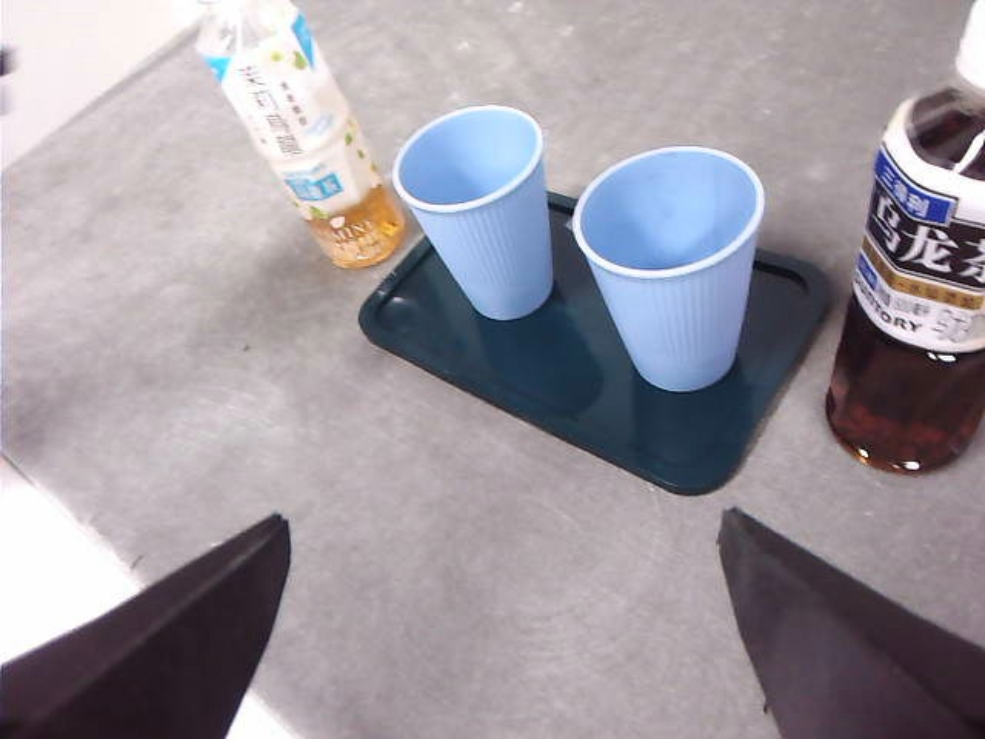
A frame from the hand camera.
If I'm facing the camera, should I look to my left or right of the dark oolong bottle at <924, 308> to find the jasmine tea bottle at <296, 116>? right
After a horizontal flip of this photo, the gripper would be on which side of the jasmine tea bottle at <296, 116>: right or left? left
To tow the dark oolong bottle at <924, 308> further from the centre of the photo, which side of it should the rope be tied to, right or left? right
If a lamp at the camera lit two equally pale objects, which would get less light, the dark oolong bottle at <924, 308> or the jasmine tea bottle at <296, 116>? the jasmine tea bottle
